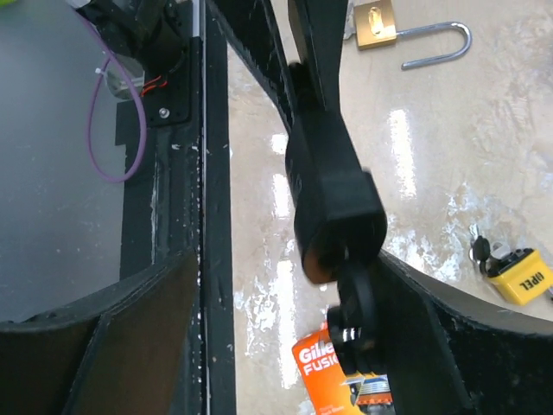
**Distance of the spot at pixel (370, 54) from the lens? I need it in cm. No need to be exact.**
41 cm

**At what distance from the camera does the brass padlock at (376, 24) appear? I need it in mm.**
403 mm

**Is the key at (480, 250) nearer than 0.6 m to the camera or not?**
yes

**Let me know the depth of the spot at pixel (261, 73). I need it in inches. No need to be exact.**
5 in

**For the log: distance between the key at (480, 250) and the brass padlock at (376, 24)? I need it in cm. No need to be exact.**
28 cm

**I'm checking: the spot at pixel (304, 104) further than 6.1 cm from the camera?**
yes

